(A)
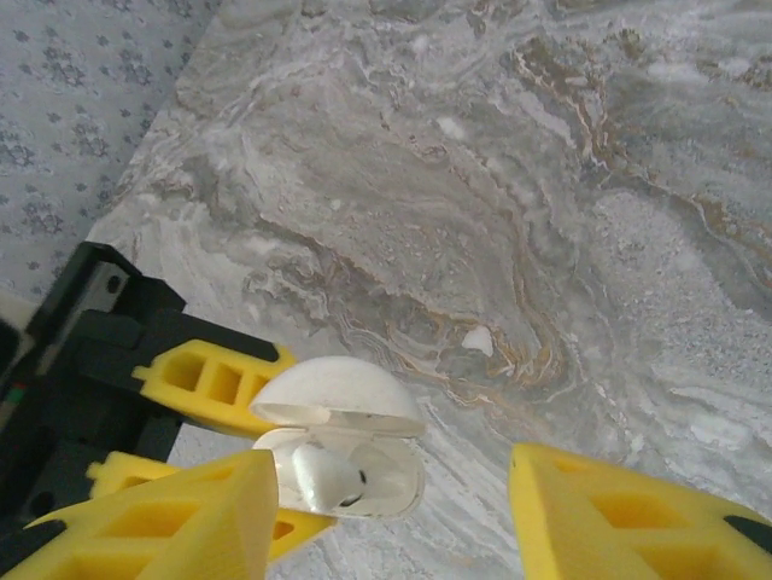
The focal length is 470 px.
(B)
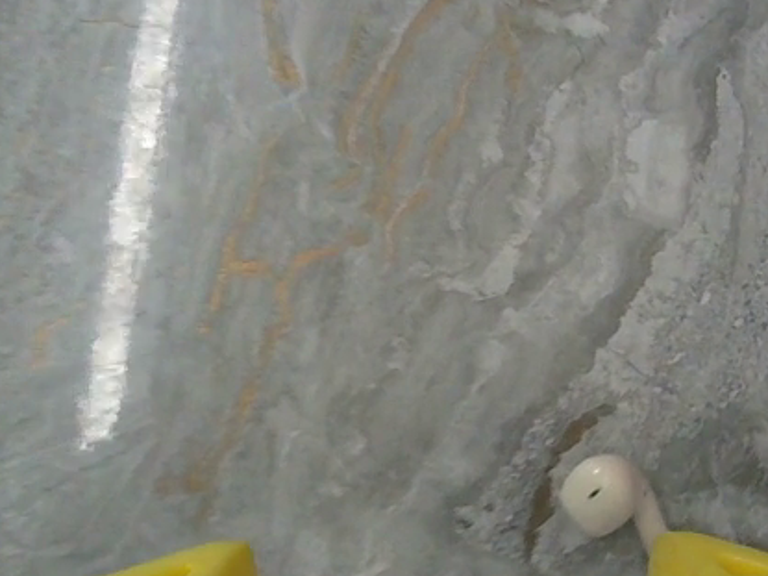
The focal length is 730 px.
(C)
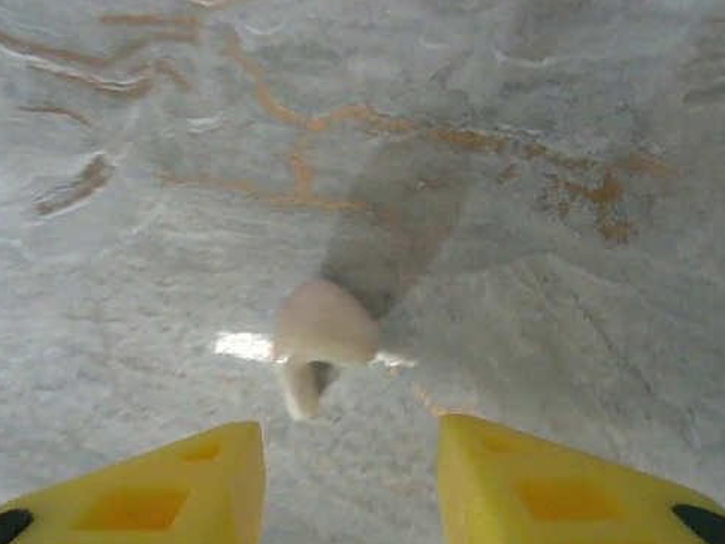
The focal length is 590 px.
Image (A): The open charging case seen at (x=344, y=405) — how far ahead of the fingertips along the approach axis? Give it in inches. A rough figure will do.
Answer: The open charging case seen at (x=344, y=405): 1 in.
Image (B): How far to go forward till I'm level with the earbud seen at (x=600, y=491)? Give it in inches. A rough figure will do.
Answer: 2 in more.
